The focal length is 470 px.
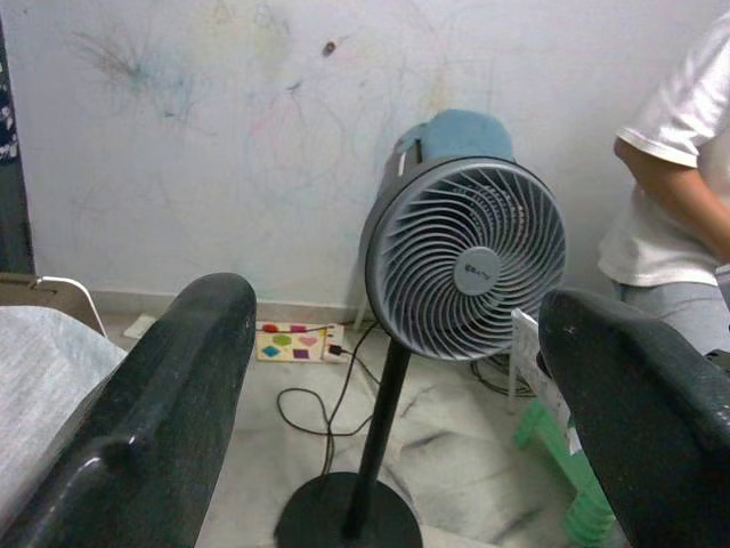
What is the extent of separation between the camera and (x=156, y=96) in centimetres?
114.1

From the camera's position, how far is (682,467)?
0.061 m

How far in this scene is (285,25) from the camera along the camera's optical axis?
1149 millimetres

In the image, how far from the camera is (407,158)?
4.209 ft

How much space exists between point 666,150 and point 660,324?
0.886 m

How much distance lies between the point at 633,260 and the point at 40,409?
0.976 m

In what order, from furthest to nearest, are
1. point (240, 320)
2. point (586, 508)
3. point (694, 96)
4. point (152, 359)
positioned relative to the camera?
1. point (586, 508)
2. point (694, 96)
3. point (240, 320)
4. point (152, 359)

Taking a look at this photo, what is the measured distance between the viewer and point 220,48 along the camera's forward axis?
113.3cm

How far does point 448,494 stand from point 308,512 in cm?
32.5

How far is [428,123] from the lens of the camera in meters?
1.298

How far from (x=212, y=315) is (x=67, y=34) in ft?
4.240

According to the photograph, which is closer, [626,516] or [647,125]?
[626,516]

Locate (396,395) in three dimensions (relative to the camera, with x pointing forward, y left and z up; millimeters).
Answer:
(750, -45, -197)

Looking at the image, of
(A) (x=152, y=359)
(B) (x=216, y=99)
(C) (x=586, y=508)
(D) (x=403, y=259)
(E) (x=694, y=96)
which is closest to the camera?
(A) (x=152, y=359)

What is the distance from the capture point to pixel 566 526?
1.008m

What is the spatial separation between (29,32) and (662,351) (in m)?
1.361

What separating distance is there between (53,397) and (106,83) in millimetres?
1150

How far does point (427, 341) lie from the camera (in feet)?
1.888

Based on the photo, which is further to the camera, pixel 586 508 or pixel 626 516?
pixel 586 508

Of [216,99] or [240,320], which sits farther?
[216,99]

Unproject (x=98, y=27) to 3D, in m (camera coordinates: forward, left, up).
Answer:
(1.053, 0.619, 0.564)

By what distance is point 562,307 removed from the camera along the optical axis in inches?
3.79

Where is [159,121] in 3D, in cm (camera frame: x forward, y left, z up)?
(116.5, 53.2, 38.6)
